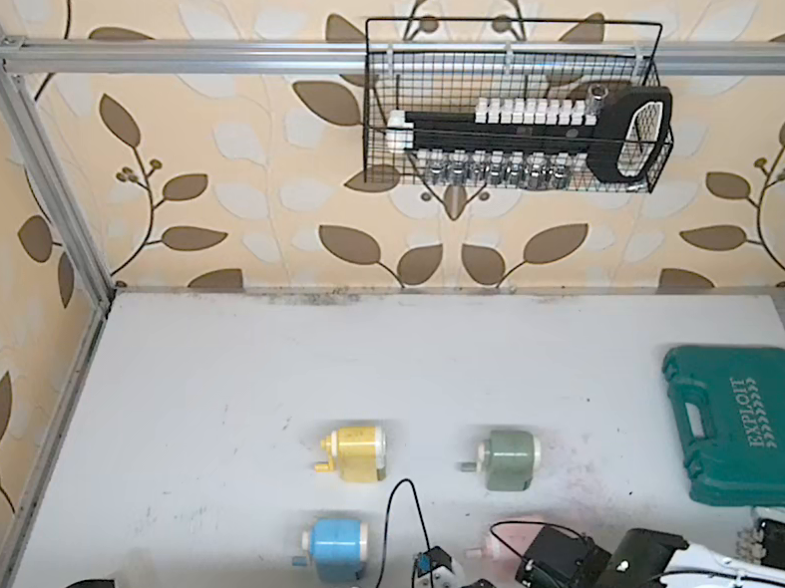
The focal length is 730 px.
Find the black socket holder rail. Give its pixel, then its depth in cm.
(623, 129), 84.7 cm
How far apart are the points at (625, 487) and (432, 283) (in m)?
0.471
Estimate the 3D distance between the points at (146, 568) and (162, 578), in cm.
2.5
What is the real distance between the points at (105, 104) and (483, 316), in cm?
64.3
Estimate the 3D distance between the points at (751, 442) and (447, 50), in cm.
64.7
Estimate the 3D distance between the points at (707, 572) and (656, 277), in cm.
76.8
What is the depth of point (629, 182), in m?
0.903
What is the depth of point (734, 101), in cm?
98.6
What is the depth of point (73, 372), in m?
1.186
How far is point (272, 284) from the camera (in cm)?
125.6
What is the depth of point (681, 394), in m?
1.055
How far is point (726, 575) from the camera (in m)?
0.554
